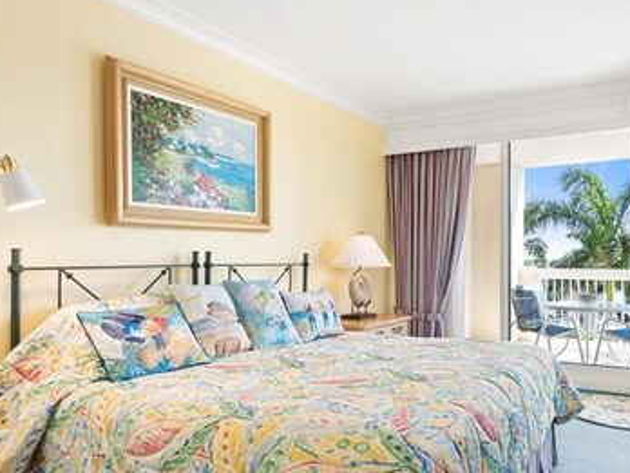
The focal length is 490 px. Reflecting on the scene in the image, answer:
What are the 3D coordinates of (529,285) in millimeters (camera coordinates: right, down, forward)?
(2177, 491, 4618)

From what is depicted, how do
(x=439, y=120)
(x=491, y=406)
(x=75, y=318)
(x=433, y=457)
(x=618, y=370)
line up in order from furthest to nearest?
1. (x=439, y=120)
2. (x=618, y=370)
3. (x=75, y=318)
4. (x=491, y=406)
5. (x=433, y=457)

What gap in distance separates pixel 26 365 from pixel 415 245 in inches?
132

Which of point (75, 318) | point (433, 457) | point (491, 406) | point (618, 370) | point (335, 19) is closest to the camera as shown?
point (433, 457)

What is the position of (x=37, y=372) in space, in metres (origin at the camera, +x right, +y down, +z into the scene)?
(-1.11, 0.57, 2.24)

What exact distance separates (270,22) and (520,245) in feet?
10.1

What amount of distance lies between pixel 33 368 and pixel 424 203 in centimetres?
347

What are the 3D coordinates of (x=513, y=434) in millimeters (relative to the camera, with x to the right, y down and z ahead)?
(767, 763, 1743)

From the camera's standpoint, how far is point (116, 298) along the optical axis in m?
2.76

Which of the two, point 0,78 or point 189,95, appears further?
point 189,95

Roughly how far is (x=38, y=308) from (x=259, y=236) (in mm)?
1467

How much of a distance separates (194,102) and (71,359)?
66.6 inches

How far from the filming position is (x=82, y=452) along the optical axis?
6.41 ft

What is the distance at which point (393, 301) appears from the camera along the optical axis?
16.2 feet

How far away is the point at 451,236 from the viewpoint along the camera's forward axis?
4571mm

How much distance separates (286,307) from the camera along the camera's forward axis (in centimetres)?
320

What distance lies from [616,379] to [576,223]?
1478mm

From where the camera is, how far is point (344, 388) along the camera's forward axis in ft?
6.09

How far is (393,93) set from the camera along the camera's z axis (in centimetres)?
435

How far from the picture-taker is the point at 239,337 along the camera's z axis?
2.72 meters

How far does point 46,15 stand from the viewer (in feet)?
8.80

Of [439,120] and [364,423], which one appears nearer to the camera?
[364,423]

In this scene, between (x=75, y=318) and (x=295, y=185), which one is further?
(x=295, y=185)
